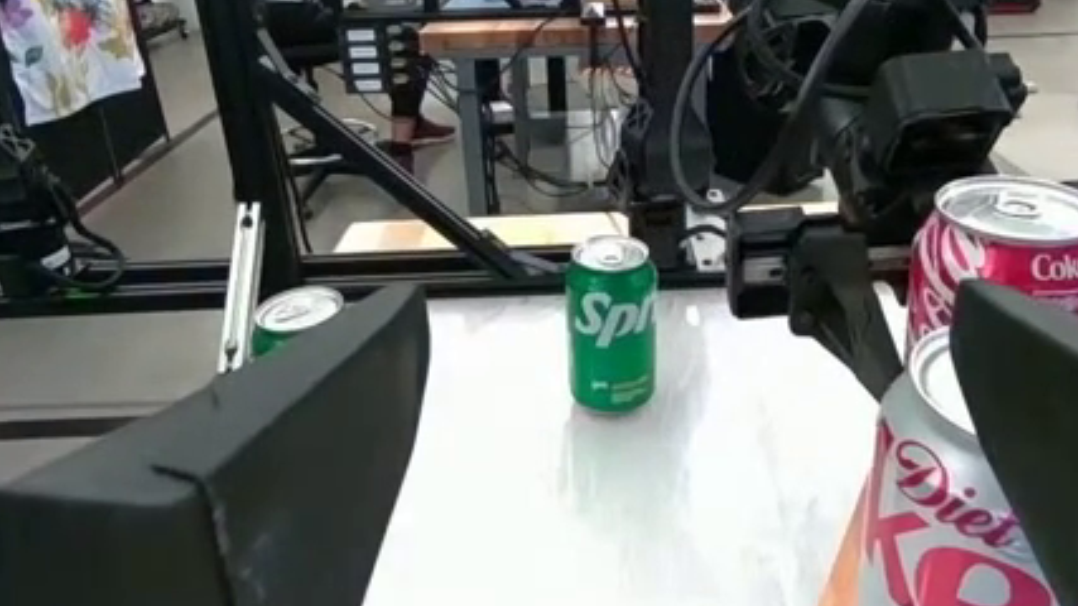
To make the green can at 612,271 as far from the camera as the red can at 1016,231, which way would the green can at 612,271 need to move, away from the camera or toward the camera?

Toward the camera.

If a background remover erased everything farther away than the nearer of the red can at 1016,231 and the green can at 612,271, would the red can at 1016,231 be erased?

No.

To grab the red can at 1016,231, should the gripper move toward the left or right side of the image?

Right.

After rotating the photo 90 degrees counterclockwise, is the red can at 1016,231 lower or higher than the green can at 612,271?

Higher.

